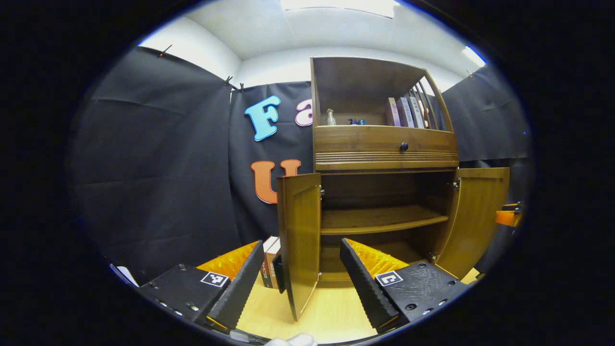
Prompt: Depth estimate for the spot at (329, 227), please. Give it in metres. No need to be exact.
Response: 0.49 m

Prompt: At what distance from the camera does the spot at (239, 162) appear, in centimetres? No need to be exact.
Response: 91 cm

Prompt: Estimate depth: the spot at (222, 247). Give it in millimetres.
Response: 741 mm

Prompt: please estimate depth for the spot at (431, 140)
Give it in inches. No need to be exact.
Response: 15 in

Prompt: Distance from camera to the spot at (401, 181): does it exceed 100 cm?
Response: no

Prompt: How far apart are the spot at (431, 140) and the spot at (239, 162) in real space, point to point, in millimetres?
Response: 1000 mm

